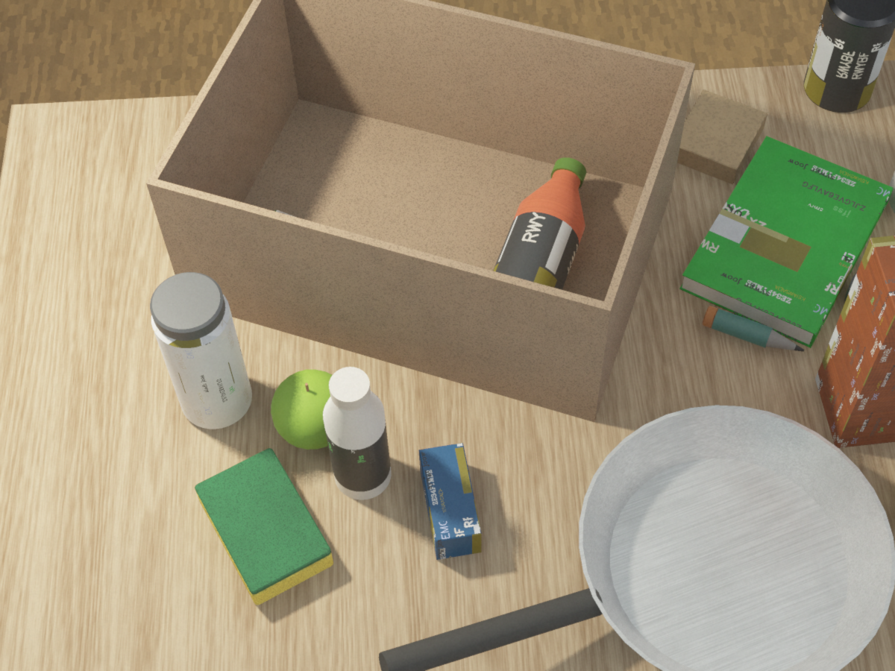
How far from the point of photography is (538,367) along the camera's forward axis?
1150mm

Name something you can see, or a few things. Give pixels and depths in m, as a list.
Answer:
- box (450, 501): 1.115 m
- book (787, 240): 1.263 m

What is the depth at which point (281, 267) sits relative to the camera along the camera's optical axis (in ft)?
3.797

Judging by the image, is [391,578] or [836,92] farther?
[836,92]

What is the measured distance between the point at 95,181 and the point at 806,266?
2.169 ft

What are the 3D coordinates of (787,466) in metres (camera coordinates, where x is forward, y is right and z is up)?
(1.153, 0.276, -0.106)

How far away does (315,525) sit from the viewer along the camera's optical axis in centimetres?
111.6

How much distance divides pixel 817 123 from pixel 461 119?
1.131 ft

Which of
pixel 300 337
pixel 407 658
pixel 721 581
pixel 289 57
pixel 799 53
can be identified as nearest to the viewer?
pixel 407 658

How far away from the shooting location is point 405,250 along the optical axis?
1.082 metres

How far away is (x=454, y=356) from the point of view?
1181mm

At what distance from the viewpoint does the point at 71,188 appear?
1338 millimetres

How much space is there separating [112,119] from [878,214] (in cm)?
72.8

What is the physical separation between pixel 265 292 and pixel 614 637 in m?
0.405

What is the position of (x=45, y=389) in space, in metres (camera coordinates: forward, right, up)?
(1.220, -0.345, -0.046)

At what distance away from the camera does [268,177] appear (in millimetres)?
1337

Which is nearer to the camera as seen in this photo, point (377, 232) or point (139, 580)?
point (139, 580)

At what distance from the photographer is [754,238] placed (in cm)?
126.5
